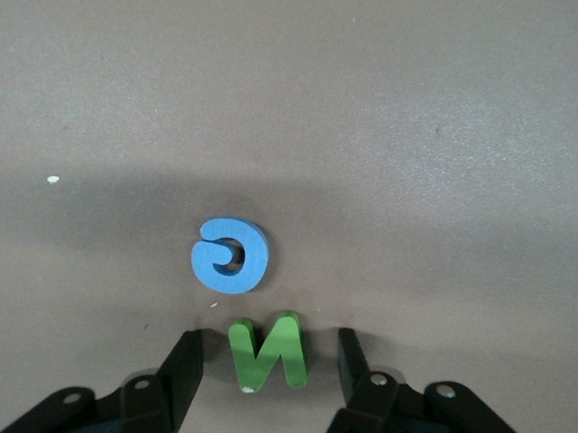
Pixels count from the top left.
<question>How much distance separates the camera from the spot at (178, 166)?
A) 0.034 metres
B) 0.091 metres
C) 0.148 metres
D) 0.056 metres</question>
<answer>C) 0.148 metres</answer>
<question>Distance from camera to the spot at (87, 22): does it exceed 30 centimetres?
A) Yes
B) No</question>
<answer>B) No</answer>
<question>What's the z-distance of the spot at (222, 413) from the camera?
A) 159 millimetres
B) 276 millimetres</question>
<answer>A) 159 millimetres</answer>
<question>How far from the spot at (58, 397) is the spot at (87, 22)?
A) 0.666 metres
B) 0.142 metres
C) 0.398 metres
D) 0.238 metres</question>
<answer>B) 0.142 metres</answer>
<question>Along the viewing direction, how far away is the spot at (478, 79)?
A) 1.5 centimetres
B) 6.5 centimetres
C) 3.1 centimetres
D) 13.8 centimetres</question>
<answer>D) 13.8 centimetres</answer>
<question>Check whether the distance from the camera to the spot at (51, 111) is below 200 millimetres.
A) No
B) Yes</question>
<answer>B) Yes</answer>
